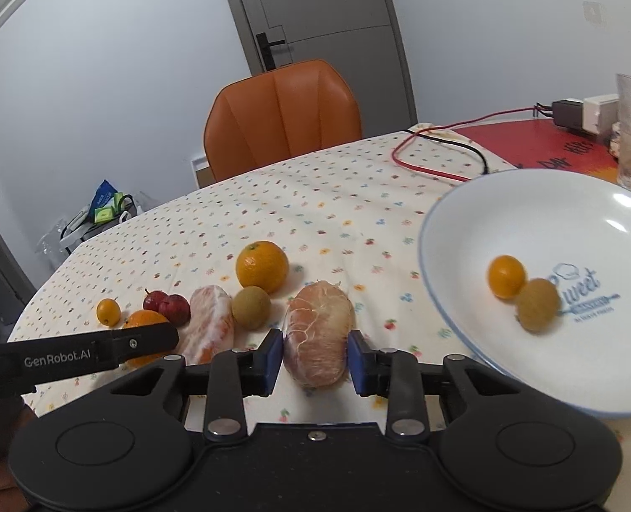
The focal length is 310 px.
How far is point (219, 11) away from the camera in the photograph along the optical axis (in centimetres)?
130.9

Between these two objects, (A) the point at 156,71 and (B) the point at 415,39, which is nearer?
(B) the point at 415,39

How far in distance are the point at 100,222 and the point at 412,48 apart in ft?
7.03

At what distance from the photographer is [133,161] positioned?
1726mm

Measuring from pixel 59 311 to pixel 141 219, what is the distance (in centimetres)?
23.0

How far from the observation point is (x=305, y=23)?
1409 millimetres

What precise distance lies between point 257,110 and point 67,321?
828 mm

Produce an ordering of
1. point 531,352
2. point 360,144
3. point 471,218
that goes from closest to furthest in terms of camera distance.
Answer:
point 531,352 → point 471,218 → point 360,144

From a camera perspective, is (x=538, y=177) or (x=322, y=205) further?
(x=322, y=205)

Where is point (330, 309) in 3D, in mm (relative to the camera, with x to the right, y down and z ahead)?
(7, 24, 139)

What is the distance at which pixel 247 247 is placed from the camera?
227mm

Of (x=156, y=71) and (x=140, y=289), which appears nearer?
(x=140, y=289)

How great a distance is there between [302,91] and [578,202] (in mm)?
861

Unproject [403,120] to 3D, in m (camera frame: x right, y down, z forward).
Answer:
(0.549, -0.857, 1.788)

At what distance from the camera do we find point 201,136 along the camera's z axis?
5.651ft

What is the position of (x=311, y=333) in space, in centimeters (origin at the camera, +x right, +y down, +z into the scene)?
(-0.2, 3.3, 13.0)

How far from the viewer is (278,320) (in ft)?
0.68

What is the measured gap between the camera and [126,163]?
1724 mm

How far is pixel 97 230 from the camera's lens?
1741 mm

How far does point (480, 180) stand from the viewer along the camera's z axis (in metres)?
0.21

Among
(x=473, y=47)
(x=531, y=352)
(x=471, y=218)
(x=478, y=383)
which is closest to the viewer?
(x=478, y=383)

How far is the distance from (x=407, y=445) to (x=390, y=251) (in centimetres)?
19.1

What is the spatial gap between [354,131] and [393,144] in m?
0.44
